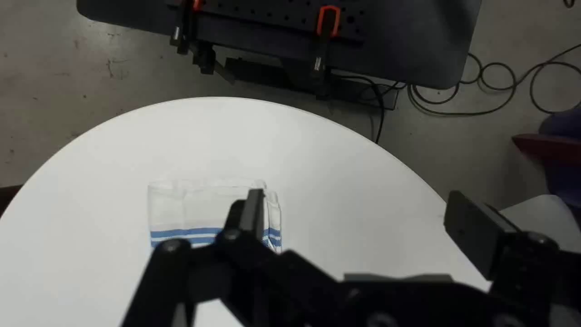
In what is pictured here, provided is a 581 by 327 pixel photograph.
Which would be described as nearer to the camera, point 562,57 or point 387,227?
point 387,227

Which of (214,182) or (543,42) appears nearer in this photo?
(214,182)

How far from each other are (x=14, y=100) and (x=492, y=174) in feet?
6.526

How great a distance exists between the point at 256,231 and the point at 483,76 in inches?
54.13

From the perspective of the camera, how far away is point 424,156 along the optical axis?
1277mm

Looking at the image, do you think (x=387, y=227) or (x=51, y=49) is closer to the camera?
(x=387, y=227)

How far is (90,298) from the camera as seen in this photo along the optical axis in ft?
1.827

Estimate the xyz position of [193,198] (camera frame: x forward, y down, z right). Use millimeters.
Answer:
(520, 52, -154)

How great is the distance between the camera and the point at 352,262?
485 mm

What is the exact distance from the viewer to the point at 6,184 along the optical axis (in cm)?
145.8

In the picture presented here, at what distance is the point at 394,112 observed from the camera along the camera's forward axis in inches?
50.66

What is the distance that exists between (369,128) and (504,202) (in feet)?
1.865

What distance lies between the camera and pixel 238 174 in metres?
0.508

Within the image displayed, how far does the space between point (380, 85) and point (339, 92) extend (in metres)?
0.165

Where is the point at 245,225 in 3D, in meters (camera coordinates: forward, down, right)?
(0.124, 0.023, -0.017)

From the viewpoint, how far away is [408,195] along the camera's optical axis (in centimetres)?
47.1

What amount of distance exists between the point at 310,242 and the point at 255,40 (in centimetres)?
34.1

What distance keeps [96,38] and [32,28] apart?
0.301m

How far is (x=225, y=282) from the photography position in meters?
0.113

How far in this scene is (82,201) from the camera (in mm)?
552

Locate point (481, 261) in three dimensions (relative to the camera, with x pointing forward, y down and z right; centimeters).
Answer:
(13.4, 3.9, 7.6)
